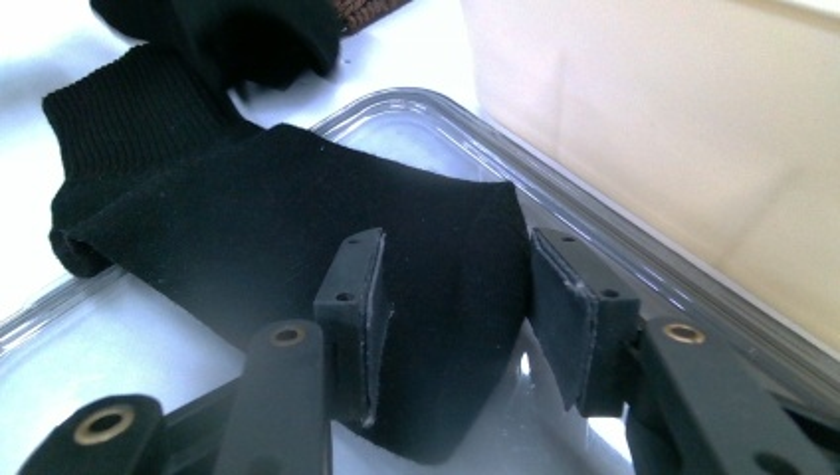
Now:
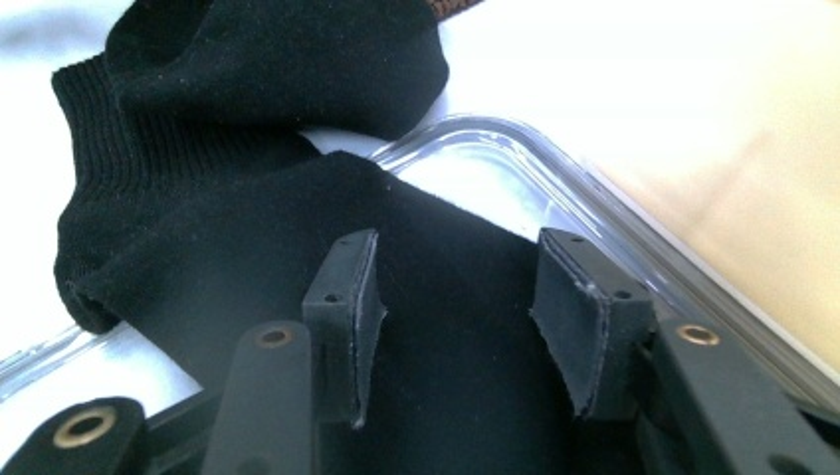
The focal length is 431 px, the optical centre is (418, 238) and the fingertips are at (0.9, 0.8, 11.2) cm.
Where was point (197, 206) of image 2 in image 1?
[166, 176]
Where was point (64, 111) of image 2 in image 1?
[53, 128]
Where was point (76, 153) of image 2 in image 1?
[64, 157]
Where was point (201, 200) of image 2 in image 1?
[169, 173]
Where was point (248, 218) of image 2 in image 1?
[209, 183]
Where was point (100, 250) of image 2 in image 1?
[87, 214]
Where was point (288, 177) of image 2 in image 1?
[241, 149]
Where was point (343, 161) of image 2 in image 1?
[285, 133]
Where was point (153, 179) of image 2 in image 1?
[129, 165]
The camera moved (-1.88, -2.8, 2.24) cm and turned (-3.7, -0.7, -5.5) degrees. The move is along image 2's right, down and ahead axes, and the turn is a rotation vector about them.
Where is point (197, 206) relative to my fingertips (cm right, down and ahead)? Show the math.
In image 1: (166, 176)
Lens distortion: small
Without the rotation = (166, 176) rotated by (3.7, 0.7, 5.5) degrees = (178, 124)
Parallax in y = 124 − 206 = -82 px
Pixels from centre = 124 − 238 = -114 px
Depth = (focal length × move down − pixels from centre × move ahead) / parallax = (431 × (-2.8) − (-114) × 2.24) / (-82) = (-1206.8 − (-255.36)) / (-82) = -951.44 / (-82) = 11.6 cm
Right of the camera = (x − centre x) × depth / focal length = (197 − 418) × 11.6 / 431 = -5.9 cm
Down from the camera = (y − centre y) × depth / focal length = (206 − 238) × 11.6 / 431 = -0.9 cm
Offset = (right, down, depth) − fingertips = (-5.9, -0.9, 11.6) − (0.9, 0.8, 11.2) = (-6.8, -1.7, 0.4) cm
Between the fingers? no
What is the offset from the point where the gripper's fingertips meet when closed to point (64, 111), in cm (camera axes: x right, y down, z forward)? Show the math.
In image 1: (53, 128)
Lens distortion: small
Without the rotation = (53, 128) rotated by (3.7, 0.7, 5.5) degrees = (68, 64)
Parallax in y = 64 − 111 = -47 px
Pixels from centre = 64 − 238 = -174 px
Depth = (focal length × move down − pixels from centre × move ahead) / parallax = (431 × (-2.8) − (-174) × 2.24) / (-47) = (-1206.8 − (-389.76)) / (-47) = -817.04 / (-47) = 17.4 cm
Right of the camera = (x − centre x) × depth / focal length = (64 − 418) × 17.4 / 431 = -14.3 cm
Down from the camera = (y − centre y) × depth / focal length = (111 − 238) × 17.4 / 431 = -5.1 cm
Offset = (right, down, depth) − fingertips = (-14.3, -5.1, 17.4) − (0.9, 0.8, 11.2) = (-15.2, -5.9, 6.2) cm
Between the fingers? no
